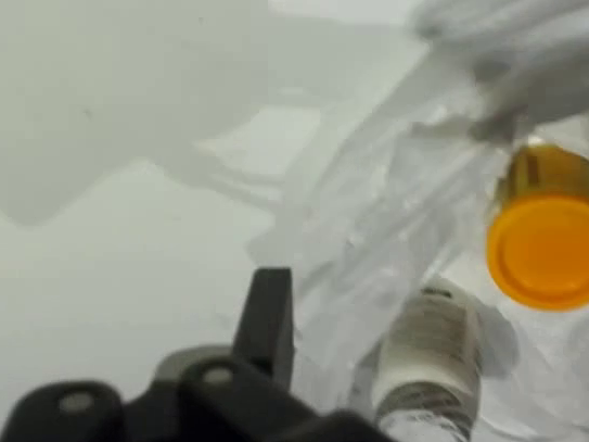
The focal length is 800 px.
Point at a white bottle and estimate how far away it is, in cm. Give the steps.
Location: (424, 392)
Opposite edges: (379, 361), (478, 383)
Span in the image = sqrt((478 - 379)^2 + (383 - 361)^2) = 101 px
Actual span ≈ 4.2 cm
Distance from the camera = focal length * actual span / span in the image = 800 * 4.2 / 101 = 33.3 cm
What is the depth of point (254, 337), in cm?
12.8
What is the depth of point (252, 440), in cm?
9.8
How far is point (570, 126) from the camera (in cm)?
31.7
